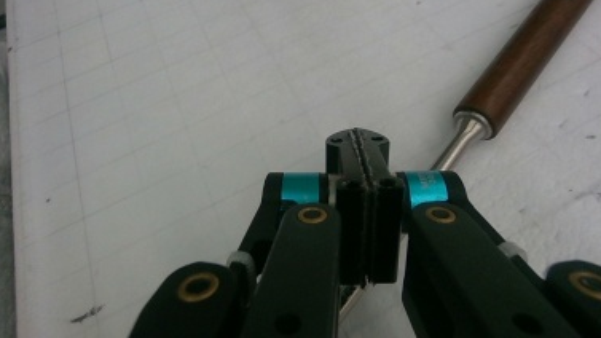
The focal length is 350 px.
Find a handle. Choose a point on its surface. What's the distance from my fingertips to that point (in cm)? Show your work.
Where the fingertips would meet: pixel (345, 166), depth ≈ 11.2 cm
Handle: pixel (491, 101), depth ≈ 12.6 cm
Ahead = object depth - fingertip depth = 12.6 - 11.2 = 1.4 cm
Right of the fingertips ≈ 5.4 cm
Down from the fingertips ≈ -2.3 cm
Straight-line distance = sqrt(ahead^2 + right^2 + down^2) = sqrt(1.4^2 + 5.4^2 + (-2.3)^2) = 6.0 cm
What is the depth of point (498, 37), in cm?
15.5
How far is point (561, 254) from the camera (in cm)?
11.0
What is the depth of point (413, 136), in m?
0.136
